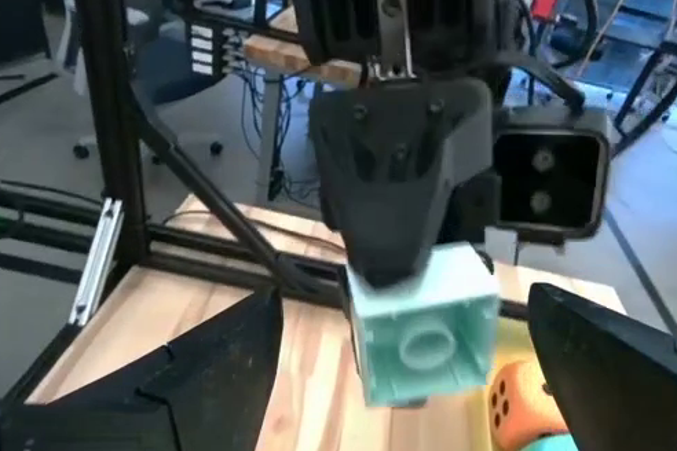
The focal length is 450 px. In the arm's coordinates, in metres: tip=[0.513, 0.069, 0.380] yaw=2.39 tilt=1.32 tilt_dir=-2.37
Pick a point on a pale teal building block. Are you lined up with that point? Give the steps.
Pale teal building block: pixel (425, 319)
Where the gripper would land if lowered straight down: (415, 309)
Offset right in the picture ≈ 0.000 m
Offset up in the picture ≈ -0.010 m
Picture right, in the arm's axes = (cos(yaw), sin(yaw)) = (cos(2.39), sin(2.39)) = (-0.731, 0.683)
Picture up, in the arm's axes = (-sin(yaw), cos(yaw)) = (-0.683, -0.731)
Move = offset right × picture right + offset up × picture up = 0.000 × (-0.731, 0.683) + (-0.010) × (-0.683, -0.731) = (0.007, 0.007) m
Target = tip + move = (0.513, 0.069) + (0.007, 0.007) = (0.520, 0.076) m
Distance to move = √(0.007² + 0.007²) = 0.010 m
Lined up (within 0.02 m)? 0.010 < 0.02, so yes
